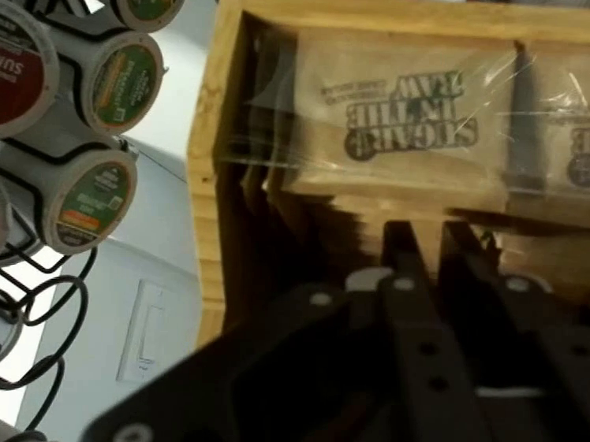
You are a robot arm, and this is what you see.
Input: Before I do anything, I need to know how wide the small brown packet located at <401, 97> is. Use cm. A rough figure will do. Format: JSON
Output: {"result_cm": 6}
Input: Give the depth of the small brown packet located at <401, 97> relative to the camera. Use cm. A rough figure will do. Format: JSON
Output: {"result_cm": 16}
